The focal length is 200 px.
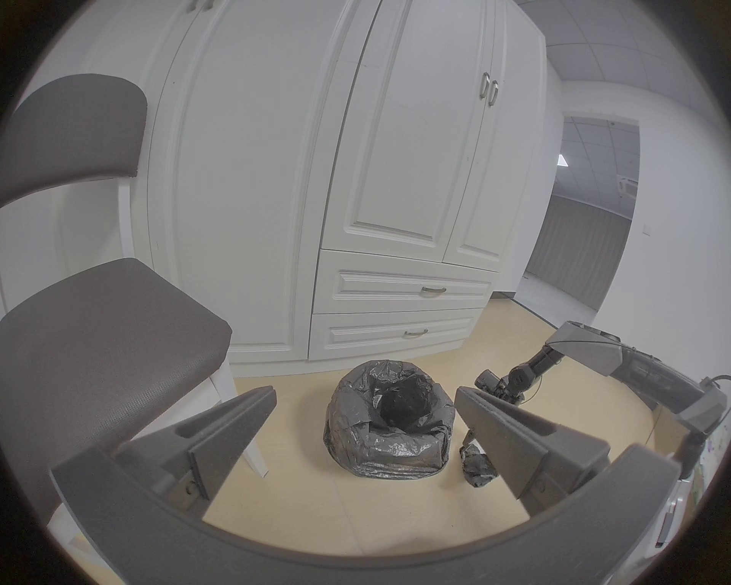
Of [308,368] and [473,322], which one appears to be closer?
[308,368]

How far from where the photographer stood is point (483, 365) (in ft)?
2.88

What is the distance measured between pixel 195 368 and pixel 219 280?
0.35 m

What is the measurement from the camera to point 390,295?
60.2cm

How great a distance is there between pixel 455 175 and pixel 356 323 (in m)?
0.53

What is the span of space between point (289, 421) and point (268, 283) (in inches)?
15.25

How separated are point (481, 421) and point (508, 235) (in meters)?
0.90

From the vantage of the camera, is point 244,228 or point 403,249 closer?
point 244,228

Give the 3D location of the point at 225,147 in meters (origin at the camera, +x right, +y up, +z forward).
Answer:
(-0.269, 0.280, 0.275)

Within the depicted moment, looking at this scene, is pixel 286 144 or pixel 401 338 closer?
pixel 286 144

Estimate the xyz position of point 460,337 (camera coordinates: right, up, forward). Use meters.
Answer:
(0.471, -0.222, 0.911)

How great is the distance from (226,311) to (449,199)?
2.236ft

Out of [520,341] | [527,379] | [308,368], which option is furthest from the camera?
[520,341]

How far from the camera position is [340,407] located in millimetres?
319

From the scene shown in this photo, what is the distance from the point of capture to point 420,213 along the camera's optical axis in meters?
0.51

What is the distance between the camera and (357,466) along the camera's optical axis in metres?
0.26

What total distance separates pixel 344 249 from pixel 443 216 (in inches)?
12.39

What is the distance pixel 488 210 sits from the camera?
0.59 m

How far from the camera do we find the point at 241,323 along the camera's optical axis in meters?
0.46

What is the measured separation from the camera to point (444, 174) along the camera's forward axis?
47.5 centimetres

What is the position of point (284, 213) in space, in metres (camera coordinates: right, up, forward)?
(-0.172, 0.168, 0.386)

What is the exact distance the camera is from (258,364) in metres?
0.55

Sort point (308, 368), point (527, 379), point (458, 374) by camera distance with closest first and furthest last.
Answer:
1. point (527, 379)
2. point (308, 368)
3. point (458, 374)
